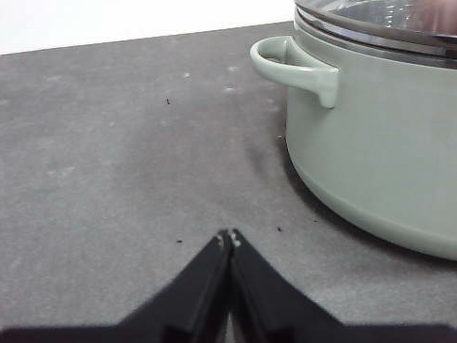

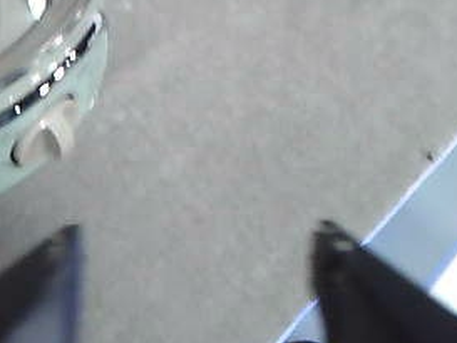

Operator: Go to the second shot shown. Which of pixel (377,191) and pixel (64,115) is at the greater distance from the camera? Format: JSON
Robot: {"answer": "pixel (377,191)"}
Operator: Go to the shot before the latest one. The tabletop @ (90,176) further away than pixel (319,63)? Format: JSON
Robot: {"answer": true}
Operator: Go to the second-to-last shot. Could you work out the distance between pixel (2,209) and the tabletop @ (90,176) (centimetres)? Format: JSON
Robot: {"answer_cm": 7.4}
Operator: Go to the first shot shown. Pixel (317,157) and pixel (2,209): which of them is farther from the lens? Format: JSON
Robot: {"answer": "pixel (2,209)"}
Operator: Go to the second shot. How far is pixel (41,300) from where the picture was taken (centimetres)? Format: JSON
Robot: {"answer_cm": 10.5}
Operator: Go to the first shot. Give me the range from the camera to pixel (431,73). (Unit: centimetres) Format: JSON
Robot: {"answer_cm": 20.4}
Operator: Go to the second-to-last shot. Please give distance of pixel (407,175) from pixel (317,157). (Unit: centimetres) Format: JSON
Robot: {"answer_cm": 6.4}
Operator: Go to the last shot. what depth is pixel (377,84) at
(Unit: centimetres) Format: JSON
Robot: {"answer_cm": 51.6}
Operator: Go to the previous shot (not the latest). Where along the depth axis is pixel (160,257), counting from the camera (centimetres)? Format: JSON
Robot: {"answer_cm": 29.8}
